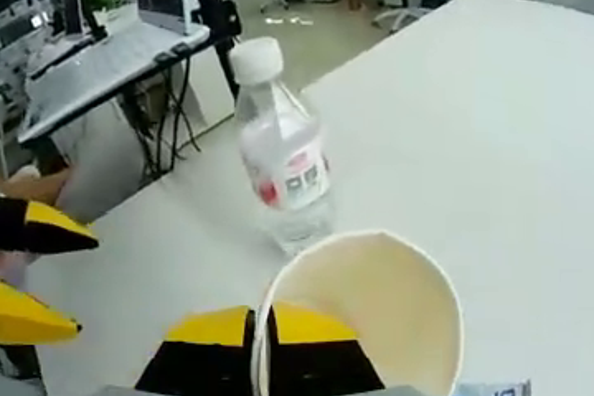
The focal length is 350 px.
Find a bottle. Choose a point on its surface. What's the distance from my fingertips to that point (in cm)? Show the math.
Where the fingertips would meet: pixel (277, 292), depth ~ 12.8 cm
Bottle: pixel (279, 142), depth ~ 21.5 cm
Ahead = object depth - fingertip depth = 21.5 - 12.8 = 8.7 cm
Right of the fingertips ~ 0.8 cm
Down from the fingertips ~ -6.0 cm
Distance = sqrt(ahead**2 + right**2 + down**2) = sqrt(8.7**2 + 0.8**2 + (-6.0)**2) = 10.6 cm
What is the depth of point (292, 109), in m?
0.22
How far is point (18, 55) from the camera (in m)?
3.42
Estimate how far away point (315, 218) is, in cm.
25.4
